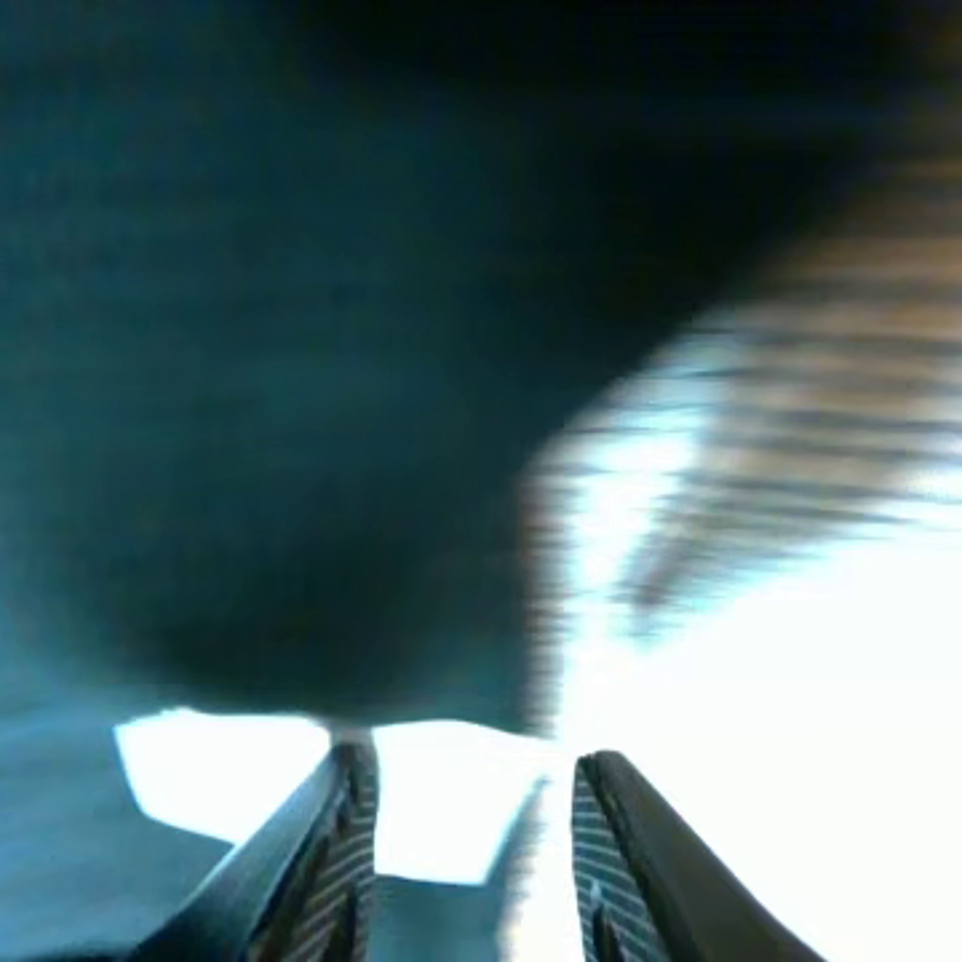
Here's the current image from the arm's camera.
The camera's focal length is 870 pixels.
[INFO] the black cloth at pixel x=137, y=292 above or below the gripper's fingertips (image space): above
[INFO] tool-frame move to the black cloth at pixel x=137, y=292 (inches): 1 to the left, then 2 up, then 0 forward
